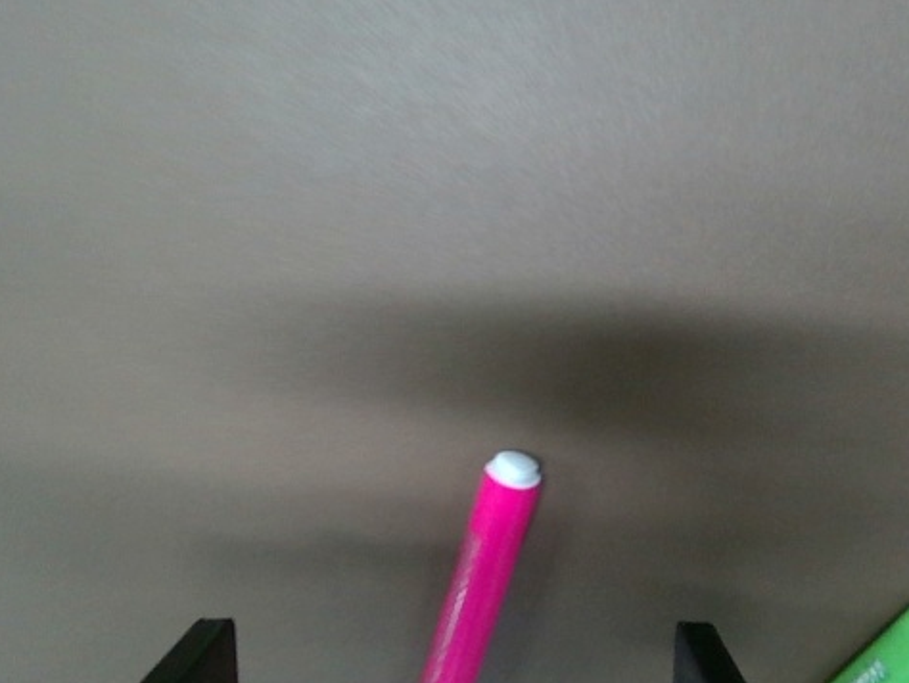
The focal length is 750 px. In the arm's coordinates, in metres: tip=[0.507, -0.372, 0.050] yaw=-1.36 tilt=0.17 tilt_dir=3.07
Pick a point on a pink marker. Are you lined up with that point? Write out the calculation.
Pink marker: at (465, 622)
Spot straight below the gripper: (475, 541)
Offset right in the picture: about -0.003 m
Offset up in the picture: about -0.025 m
Picture right, in the arm's axes = (cos(yaw), sin(yaw)) = (cos(-1.36), sin(-1.36)) = (0.209, -0.978)
Picture up, in the arm's axes = (-sin(yaw), cos(yaw)) = (0.978, 0.209)
Move = offset right * picture right + offset up * picture up = -0.003 * (0.209, -0.978) + (-0.025) * (0.978, 0.209) = (-0.025, -0.002) m
Target = tip + move = (0.507, -0.372) + (-0.025, -0.002) = (0.482, -0.374) m
Length of the move = sqrt((-0.025)^2 + (-0.002)^2) = 0.025 m
Lined up (within 0.02 m)? 0.025 >= 0.02, so no
